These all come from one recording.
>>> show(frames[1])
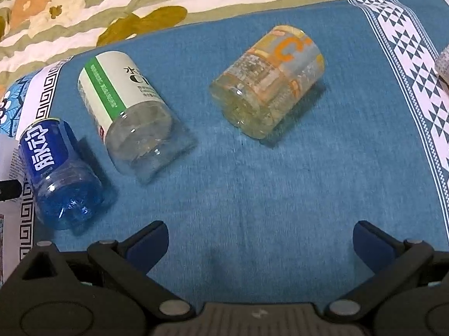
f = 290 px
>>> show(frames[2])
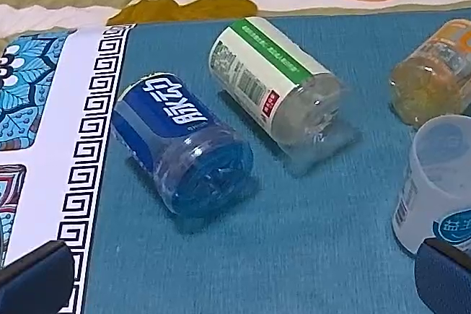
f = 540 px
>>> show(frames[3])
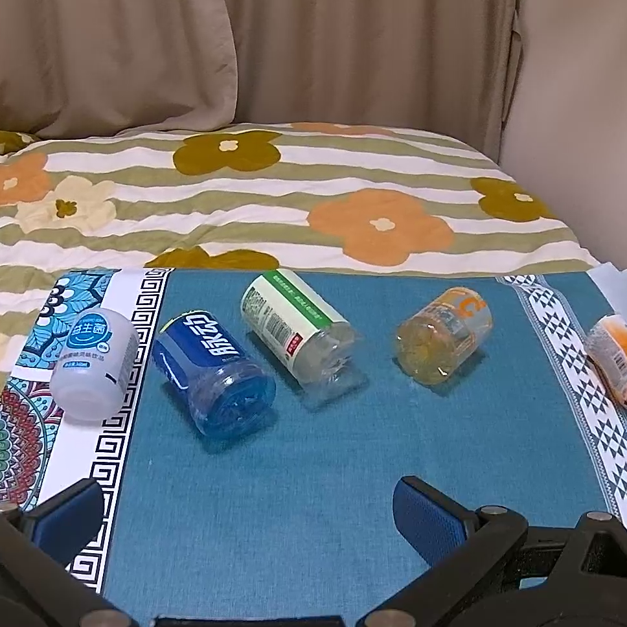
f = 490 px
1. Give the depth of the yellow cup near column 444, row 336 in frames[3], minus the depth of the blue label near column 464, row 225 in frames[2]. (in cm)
7.8
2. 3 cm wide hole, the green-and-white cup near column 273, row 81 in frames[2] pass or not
No
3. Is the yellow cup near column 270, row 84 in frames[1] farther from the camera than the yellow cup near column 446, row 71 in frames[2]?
No
